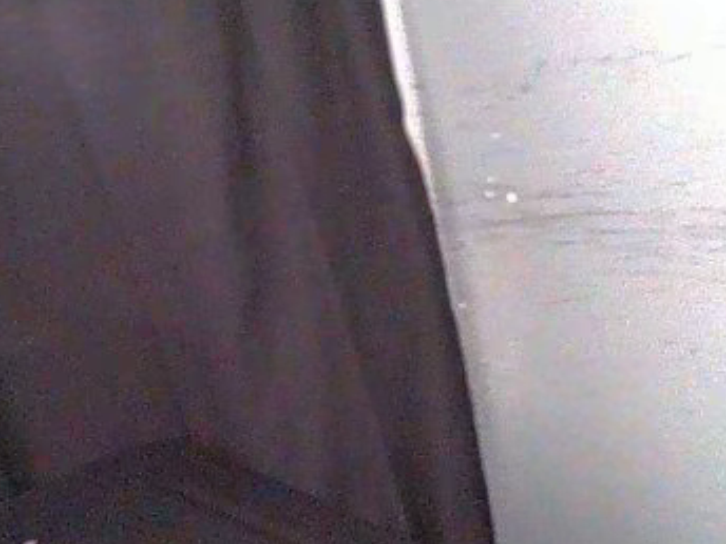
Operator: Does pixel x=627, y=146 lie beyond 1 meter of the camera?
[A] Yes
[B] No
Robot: [B]
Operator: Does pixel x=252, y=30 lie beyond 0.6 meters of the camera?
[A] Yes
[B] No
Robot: [A]
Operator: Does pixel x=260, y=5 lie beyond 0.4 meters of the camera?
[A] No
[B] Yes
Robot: [B]
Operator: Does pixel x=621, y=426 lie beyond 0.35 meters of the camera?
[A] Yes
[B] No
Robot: [A]
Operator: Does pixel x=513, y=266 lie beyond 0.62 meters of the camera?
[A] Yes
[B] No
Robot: [A]
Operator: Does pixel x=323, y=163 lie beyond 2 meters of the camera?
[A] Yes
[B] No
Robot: [B]
